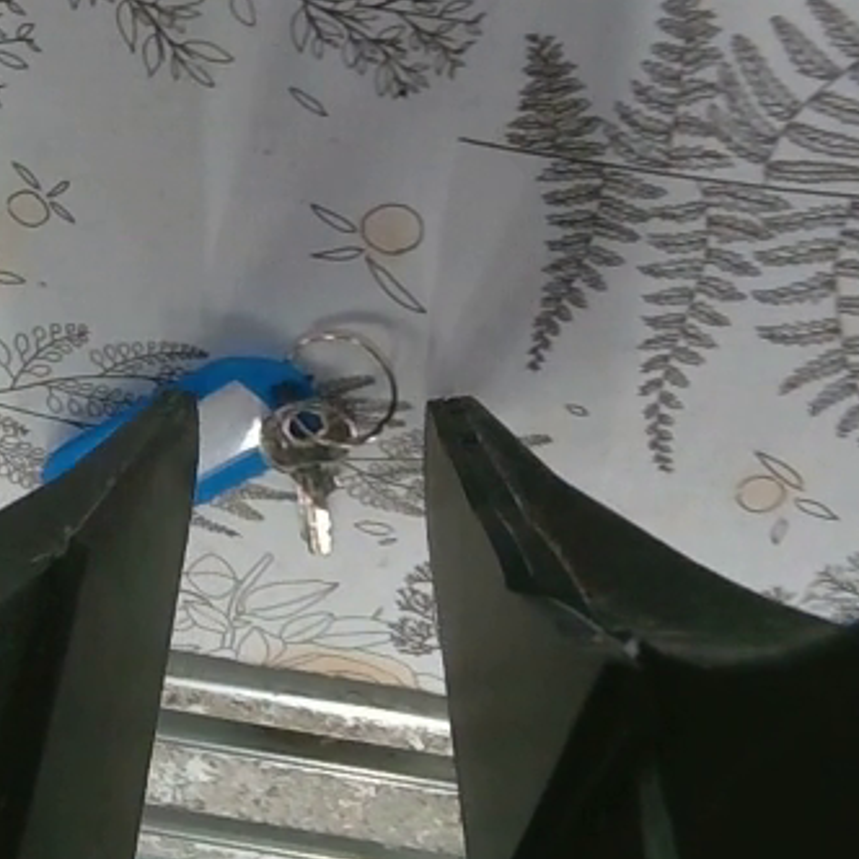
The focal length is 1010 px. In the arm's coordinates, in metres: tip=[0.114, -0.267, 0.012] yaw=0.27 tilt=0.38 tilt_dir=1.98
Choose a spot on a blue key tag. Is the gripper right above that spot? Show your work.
Blue key tag: at (239, 391)
Where the gripper would land: (306, 398)
Gap right in the picture ≈ -0.010 m
Gap up in the picture ≈ 0.002 m
Picture right, in the arm's axes = (cos(yaw), sin(yaw)) = (cos(0.27), sin(0.27)) = (0.964, 0.267)
Picture up, in the arm's axes = (-sin(yaw), cos(yaw)) = (-0.267, 0.964)
Move = gap right · picture right + gap up · picture up = -0.010 · (0.964, 0.267) + 0.002 · (-0.267, 0.964) = (-0.010, -0.001) m
Goal = tip + move = (0.114, -0.267) + (-0.010, -0.001) = (0.104, -0.268) m
Length of the move = √((-0.010)² + (-0.001)²) = 0.010 m
Lined up (within 0.02 m)? 0.010 < 0.02, so yes
